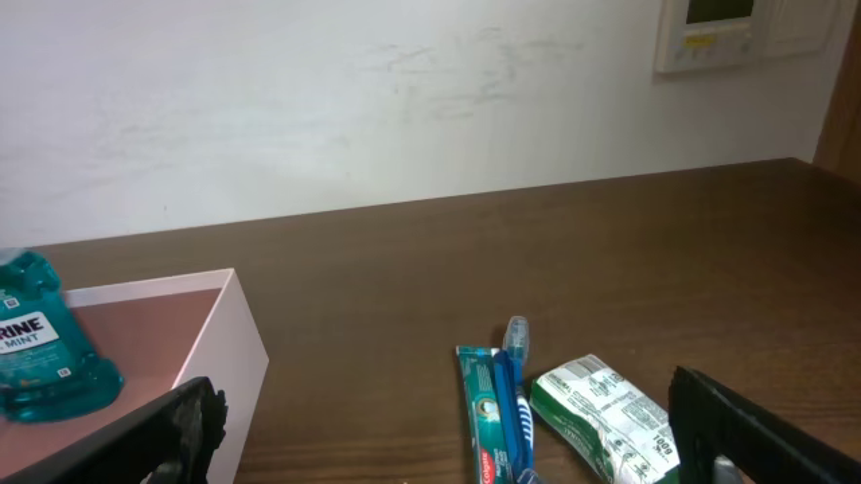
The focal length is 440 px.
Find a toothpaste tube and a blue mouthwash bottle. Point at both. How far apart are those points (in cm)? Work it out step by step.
Toothpaste tube: at (476, 356), depth ≈ 32.8 cm
Blue mouthwash bottle: at (61, 382), depth ≈ 31.0 cm
Offset in the image plane ≈ 30.1 cm
Depth offset = 32.8 - 31.0 = 1.8 cm
Straight-line distance = sqrt(offset in the image plane^2 + depth offset^2) = sqrt(30.1^2 + 1.8^2) = 30.2 cm
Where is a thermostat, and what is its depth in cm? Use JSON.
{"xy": [713, 28], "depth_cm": 53.2}
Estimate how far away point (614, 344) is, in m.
0.340
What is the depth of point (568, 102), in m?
0.575
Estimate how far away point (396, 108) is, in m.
0.567
